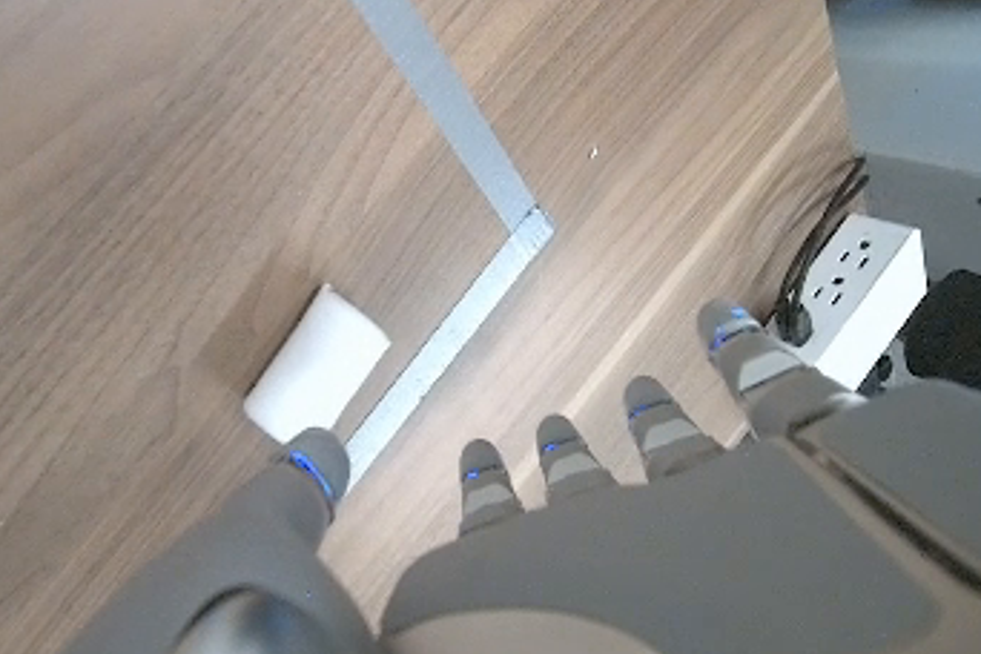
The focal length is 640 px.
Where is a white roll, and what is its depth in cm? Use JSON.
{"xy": [314, 365], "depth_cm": 23.9}
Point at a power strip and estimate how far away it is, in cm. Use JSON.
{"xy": [859, 288], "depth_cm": 40.0}
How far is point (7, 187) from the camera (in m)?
0.189
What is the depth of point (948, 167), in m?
1.163
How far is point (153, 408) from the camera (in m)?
0.233
